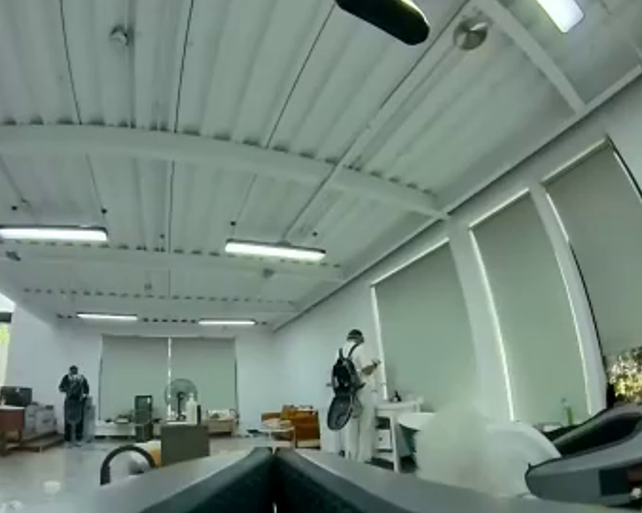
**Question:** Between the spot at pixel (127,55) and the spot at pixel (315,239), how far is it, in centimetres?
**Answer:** 285.0 centimetres or so.

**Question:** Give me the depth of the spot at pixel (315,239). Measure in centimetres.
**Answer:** The depth is 381.7 centimetres.

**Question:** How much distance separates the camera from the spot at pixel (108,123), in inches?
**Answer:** 69.4 inches, roughly.

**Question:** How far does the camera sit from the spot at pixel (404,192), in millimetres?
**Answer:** I'd say 2988 millimetres.

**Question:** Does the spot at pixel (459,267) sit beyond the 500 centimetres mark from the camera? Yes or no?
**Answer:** No.

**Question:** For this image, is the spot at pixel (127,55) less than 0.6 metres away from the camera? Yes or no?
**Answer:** No.

